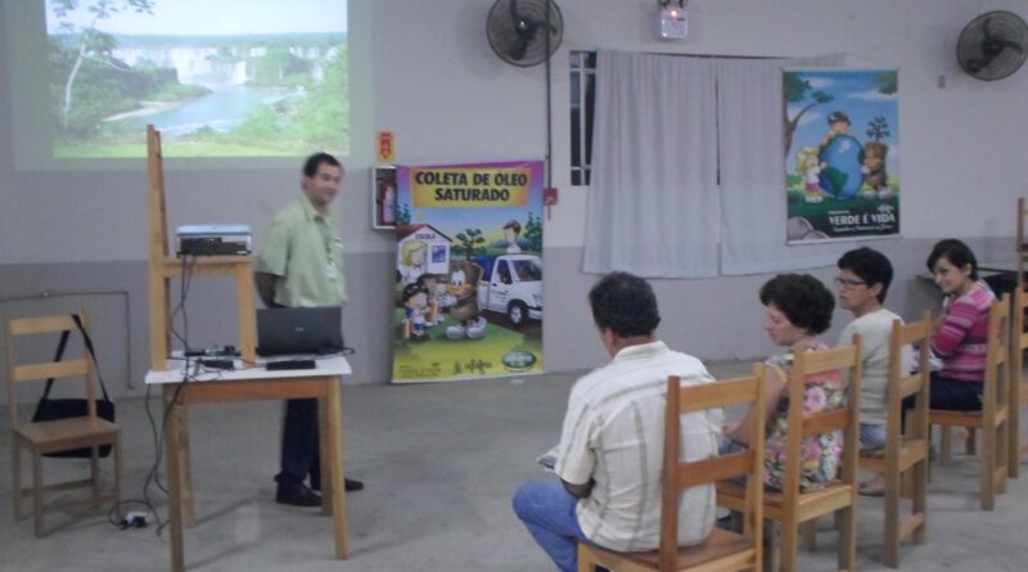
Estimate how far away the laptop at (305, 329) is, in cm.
369.1
